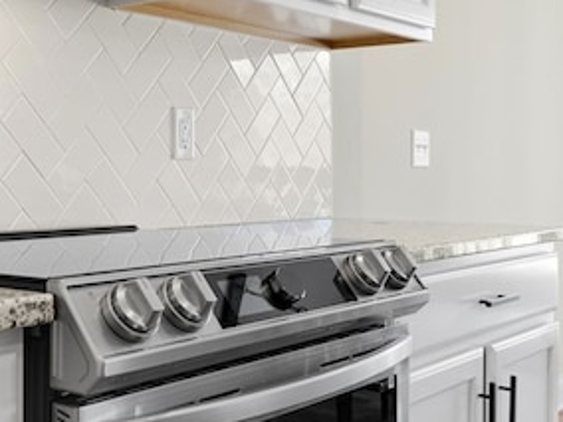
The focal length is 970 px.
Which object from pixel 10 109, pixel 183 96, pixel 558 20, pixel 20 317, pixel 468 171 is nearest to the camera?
pixel 20 317

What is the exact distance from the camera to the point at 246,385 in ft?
4.22

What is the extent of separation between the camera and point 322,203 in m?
2.70

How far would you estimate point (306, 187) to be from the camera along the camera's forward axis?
2640mm

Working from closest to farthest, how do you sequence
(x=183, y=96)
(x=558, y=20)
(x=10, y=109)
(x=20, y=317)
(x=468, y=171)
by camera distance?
(x=20, y=317) < (x=10, y=109) < (x=183, y=96) < (x=468, y=171) < (x=558, y=20)

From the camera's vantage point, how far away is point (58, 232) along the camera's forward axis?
183 centimetres

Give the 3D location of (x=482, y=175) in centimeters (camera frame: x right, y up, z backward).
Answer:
(74, 13, -373)

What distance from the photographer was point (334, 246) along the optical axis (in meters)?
1.57

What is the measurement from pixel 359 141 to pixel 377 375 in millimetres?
1430

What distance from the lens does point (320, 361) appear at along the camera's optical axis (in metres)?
1.45

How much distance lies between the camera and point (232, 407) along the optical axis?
1.24 metres

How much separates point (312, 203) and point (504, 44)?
63.6 inches

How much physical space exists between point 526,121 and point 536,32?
40 cm

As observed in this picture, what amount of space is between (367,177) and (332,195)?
0.24 m

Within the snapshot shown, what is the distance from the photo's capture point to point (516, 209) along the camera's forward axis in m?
4.04

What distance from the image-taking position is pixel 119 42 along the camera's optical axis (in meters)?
2.03

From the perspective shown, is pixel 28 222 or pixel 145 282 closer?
pixel 145 282

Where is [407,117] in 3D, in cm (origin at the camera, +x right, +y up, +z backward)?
(40, 30, -319)

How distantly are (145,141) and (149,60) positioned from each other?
0.18m

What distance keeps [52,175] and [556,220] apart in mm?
3088

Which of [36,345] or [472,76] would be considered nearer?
[36,345]

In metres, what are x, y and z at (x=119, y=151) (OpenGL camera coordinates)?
(-0.34, 0.12, -2.02)

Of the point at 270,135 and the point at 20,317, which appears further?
the point at 270,135
